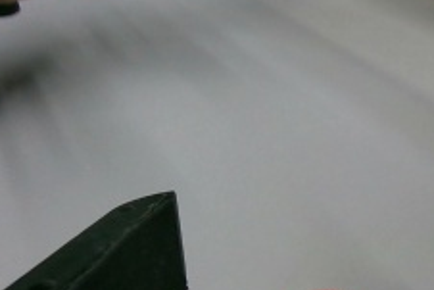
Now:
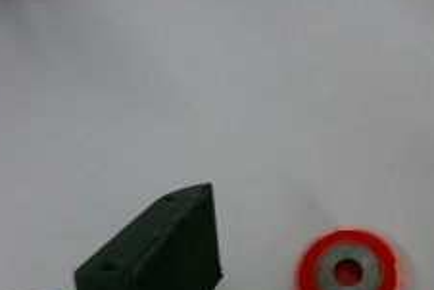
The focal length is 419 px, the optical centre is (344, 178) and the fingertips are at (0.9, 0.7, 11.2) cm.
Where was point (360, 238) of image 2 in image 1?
out of view
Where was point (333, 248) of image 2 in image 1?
out of view
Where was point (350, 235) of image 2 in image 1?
out of view
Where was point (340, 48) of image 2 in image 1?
[314, 148]
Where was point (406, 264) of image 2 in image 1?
out of view
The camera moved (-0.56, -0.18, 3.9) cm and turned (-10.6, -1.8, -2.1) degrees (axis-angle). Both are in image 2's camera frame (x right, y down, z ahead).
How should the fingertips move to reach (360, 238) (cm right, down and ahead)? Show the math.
Same point in image 1: out of view, so can't triangulate
Estimated depth ≈ 11.9 cm
Right of the camera = (x - centre x) × depth / focal length = (360 - 344) × 11.9 / 419 = 0.5 cm
Down from the camera = (y - centre y) × depth / focal length = (238 - 178) × 11.9 / 419 = 1.7 cm
Offset = (right, down, depth) - fingertips = (0.5, 1.7, 11.9) - (0.9, 0.7, 11.2) = (-0.4, 1.0, 0.7) cm
Between the fingers? maybe
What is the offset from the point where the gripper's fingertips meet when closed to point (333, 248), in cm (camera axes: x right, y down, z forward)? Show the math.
Same point in image 1: out of view, so can't triangulate
Estimated depth ≈ 11.8 cm
Right of the camera = (x - centre x) × depth / focal length = (333 - 344) × 11.8 / 419 = -0.3 cm
Down from the camera = (y - centre y) × depth / focal length = (248 - 178) × 11.8 / 419 = 2.0 cm
Offset = (right, down, depth) - fingertips = (-0.3, 2.0, 11.8) - (0.9, 0.7, 11.2) = (-1.2, 1.3, 0.6) cm
Between the fingers? maybe
